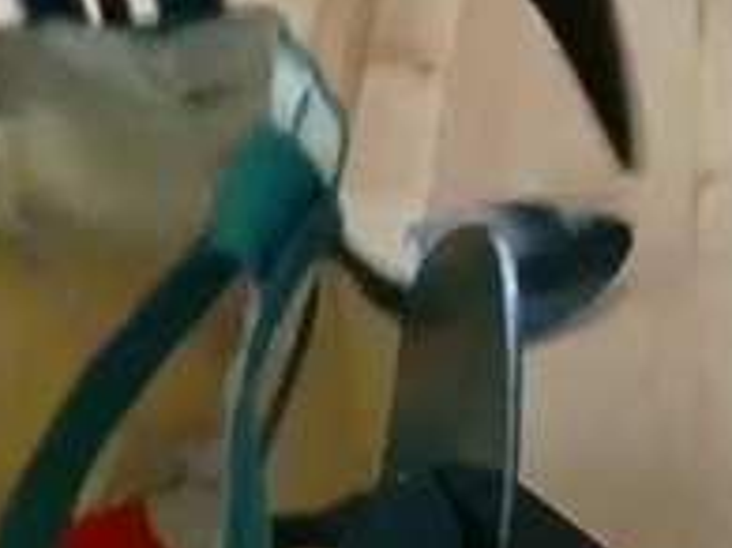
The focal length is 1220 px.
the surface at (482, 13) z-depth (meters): 0.49
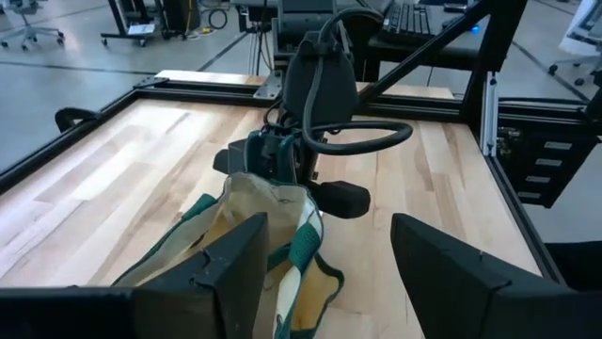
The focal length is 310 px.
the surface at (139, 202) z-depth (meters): 0.43
